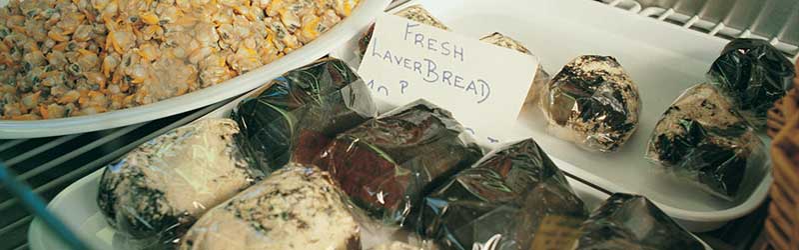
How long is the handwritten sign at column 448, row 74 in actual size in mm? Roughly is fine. 110 millimetres
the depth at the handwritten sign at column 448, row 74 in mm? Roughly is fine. 547 millimetres
